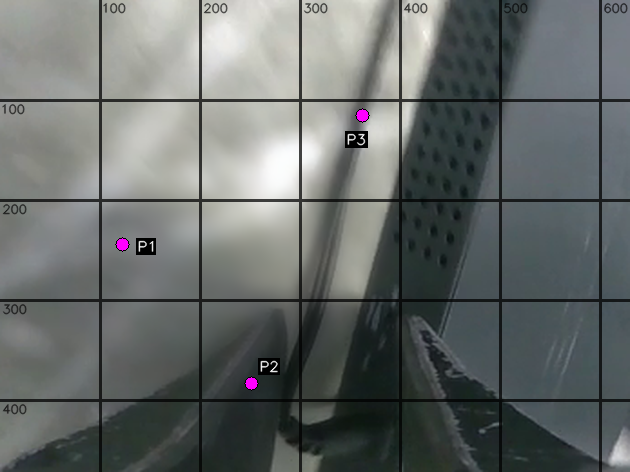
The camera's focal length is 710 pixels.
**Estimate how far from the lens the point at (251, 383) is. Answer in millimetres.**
109

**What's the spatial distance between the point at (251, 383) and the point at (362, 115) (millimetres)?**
66

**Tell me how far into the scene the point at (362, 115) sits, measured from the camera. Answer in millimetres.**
150

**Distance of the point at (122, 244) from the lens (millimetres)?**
128

